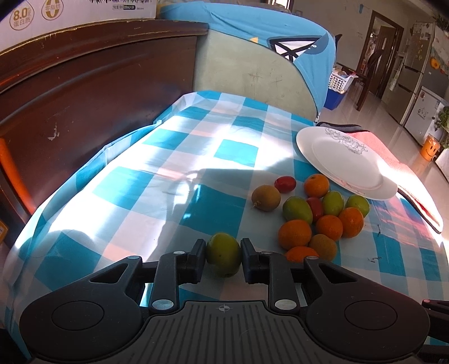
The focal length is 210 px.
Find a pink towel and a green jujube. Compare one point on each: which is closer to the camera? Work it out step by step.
Pink towel: at (393, 156), depth ≈ 33.6 cm
Green jujube: at (223, 254), depth ≈ 13.2 cm
Depths: 13.2 < 33.6
Answer: green jujube
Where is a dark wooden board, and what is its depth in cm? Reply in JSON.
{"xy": [98, 84], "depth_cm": 18.1}
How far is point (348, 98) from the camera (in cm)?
217.0
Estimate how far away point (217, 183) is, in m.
0.240
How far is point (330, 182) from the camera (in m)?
0.275
